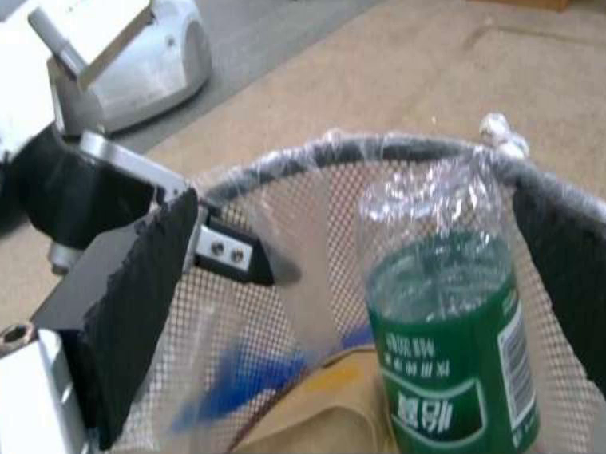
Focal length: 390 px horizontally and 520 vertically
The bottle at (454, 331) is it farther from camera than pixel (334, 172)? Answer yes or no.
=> No.
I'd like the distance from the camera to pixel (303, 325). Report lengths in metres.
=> Close to 0.245 m.
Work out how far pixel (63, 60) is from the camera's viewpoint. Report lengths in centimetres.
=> Roughly 17.5 cm from the viewpoint.
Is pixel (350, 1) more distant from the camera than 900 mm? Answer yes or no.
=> Yes.
